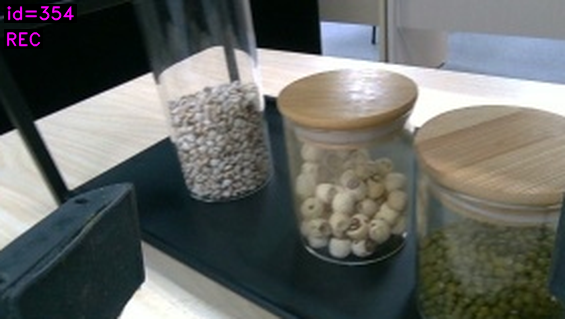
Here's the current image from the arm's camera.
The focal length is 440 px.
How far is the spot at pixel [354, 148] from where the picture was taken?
22.5 cm

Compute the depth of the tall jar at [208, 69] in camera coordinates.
29.3 cm

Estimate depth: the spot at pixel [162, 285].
27.3 cm

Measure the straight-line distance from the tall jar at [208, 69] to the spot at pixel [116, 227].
22.1 cm

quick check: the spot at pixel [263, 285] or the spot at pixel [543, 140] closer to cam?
the spot at pixel [543, 140]

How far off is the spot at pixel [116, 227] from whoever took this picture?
8.5 cm

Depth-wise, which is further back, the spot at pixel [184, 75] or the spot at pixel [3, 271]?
the spot at pixel [184, 75]

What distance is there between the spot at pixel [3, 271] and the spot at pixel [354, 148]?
18.0 cm

